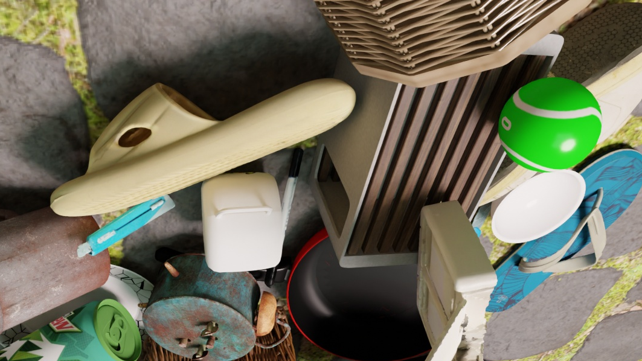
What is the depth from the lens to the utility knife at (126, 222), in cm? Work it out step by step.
Opposite edges: (77, 254), (170, 197)
Actual size across the line of sight ≈ 9.9 cm
Apparent size = √((170 − 77)² + (254 − 197)²) = 109 px
Focal length ≈ 550 px
Distance from the camera = focal length × actual size / apparent size = 550 × 9.9 / 109 = 50.0 cm
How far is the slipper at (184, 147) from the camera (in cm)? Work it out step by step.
Opposite edges: (49, 206), (351, 87)
Actual size across the line of sight ≈ 26.7 cm
Apparent size = √((351 − 49)² + (206 − 87)²) = 325 px
Distance from the camera = focal length × actual size / apparent size = 550 × 26.7 / 325 = 45.2 cm
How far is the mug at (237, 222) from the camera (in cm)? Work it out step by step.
Opposite edges: (242, 173), (242, 271)
Actual size across the line of sight ≈ 9.2 cm
Apparent size = 271 − 173 = 98 px
Distance from the camera = focal length × actual size / apparent size = 550 × 9.2 / 98 = 51.6 cm
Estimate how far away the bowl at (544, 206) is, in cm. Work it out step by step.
Opposite edges: (494, 235), (583, 178)
Actual size across the line of sight ≈ 12.2 cm
Apparent size = √((583 − 494)² + (235 − 178)²) = 106 px
Distance from the camera = focal length × actual size / apparent size = 550 × 12.2 / 106 = 63.3 cm
